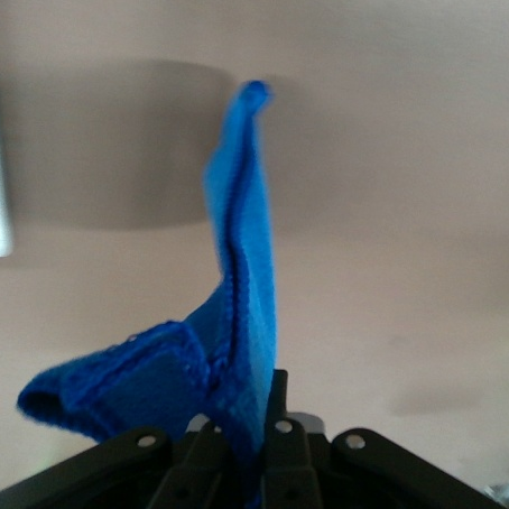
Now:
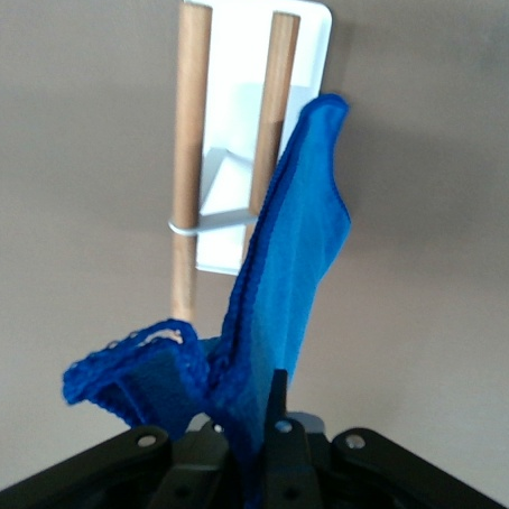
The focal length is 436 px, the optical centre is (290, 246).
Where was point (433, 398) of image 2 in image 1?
hidden
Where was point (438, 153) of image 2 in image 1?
[149, 103]
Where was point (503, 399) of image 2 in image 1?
[283, 350]
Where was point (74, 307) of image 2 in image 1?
out of view
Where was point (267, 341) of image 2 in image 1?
moved
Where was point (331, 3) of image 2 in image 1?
out of view
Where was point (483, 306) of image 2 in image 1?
hidden
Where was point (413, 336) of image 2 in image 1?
[176, 301]
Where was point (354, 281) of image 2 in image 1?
[95, 249]
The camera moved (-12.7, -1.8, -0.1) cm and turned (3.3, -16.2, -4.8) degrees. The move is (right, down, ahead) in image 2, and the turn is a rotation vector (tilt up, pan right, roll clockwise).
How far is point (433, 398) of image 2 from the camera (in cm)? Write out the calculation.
Match in image 1: hidden, so can't triangulate
Depth by eye ~ 52.4 cm
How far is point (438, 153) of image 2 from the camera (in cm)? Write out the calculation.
Match in image 1: (149, 103)
Lens distortion: small
Corrected for the turn = (149, 103) rotated by (-3.3, 16.2, 4.8) degrees = (289, 131)
Disparity in x = 289 - 438 = -149 px
Pixels from centre = 289 - 290 = -1 px
Depth = (focal length * move right - pixels from centre * move ahead) / disparity = (436 * (-12.7) - (-1) * (-0.1)) / (-149) = (-5537.2 - 0.1) / (-149) = -5537.3 / (-149) = 37.2 cm
